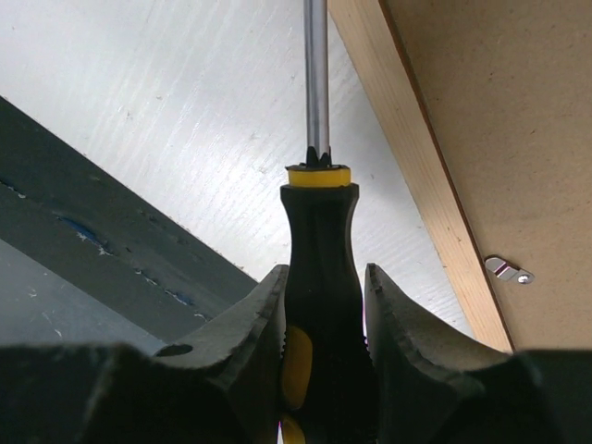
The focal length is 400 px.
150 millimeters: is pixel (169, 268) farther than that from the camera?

Yes.

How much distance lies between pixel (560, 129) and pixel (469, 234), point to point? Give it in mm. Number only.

53

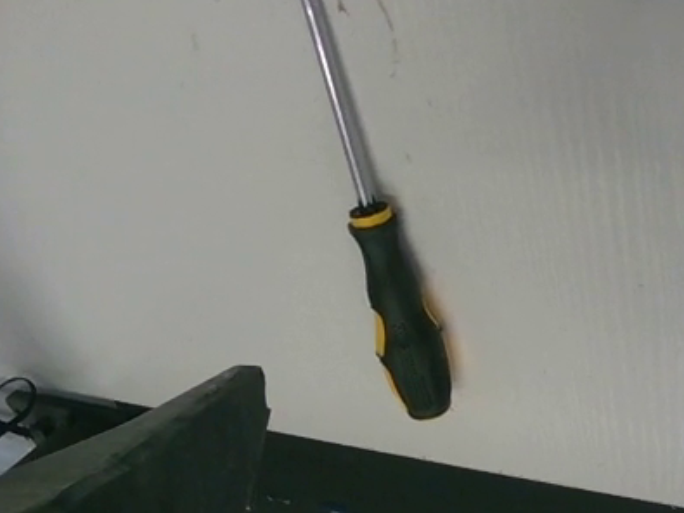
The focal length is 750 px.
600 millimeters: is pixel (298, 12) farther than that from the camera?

No.

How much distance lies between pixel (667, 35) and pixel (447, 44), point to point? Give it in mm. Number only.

76

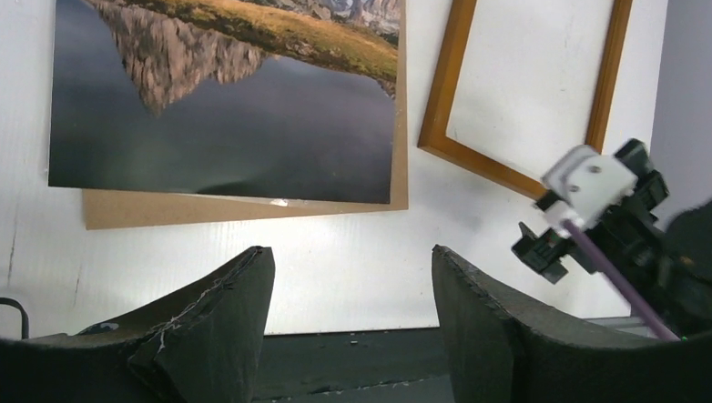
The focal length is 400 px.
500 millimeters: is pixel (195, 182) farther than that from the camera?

No.

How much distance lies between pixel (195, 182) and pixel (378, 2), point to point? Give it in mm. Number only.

267

